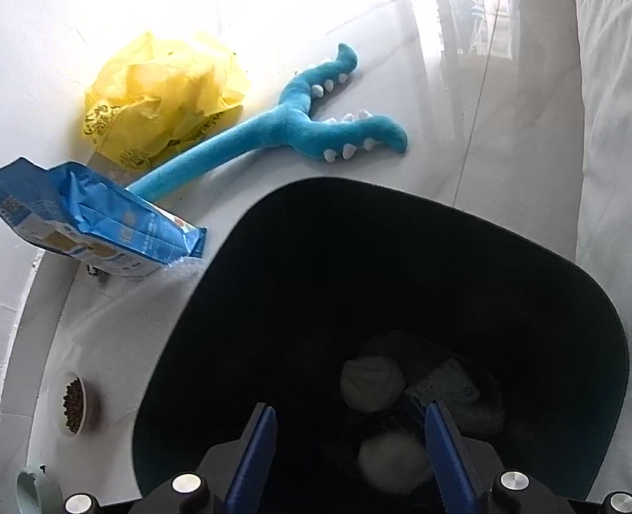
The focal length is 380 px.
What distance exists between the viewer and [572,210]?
423 mm

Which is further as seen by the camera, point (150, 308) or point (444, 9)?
point (444, 9)

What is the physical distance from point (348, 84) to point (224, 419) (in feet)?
1.952

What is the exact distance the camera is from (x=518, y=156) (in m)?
0.482

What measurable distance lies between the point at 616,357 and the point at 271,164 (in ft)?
1.866

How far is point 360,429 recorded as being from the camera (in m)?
0.386

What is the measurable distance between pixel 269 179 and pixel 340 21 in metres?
0.458

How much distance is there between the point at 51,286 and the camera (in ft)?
2.191

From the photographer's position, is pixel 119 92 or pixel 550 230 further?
pixel 119 92

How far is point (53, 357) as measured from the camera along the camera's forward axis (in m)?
0.644

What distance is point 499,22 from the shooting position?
2.015ft

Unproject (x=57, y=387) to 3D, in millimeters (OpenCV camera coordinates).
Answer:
(-526, 235, 604)

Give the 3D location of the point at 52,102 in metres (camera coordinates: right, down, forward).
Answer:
(-0.528, -0.326, 0.586)

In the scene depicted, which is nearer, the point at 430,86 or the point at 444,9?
the point at 430,86

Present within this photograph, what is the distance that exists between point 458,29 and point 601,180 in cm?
61.1

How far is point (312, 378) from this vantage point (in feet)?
1.195

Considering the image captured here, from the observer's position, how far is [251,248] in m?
0.224

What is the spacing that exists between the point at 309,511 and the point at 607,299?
10.41 inches

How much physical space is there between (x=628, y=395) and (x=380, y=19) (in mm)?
838

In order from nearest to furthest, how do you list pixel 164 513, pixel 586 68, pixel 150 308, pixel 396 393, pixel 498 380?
pixel 164 513, pixel 586 68, pixel 498 380, pixel 396 393, pixel 150 308

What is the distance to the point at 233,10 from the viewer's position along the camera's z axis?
3.023 ft

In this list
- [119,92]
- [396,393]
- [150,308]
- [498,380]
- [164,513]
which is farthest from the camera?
[119,92]

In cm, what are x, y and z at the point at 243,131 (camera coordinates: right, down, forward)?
(-12.0, -20.9, 60.2)
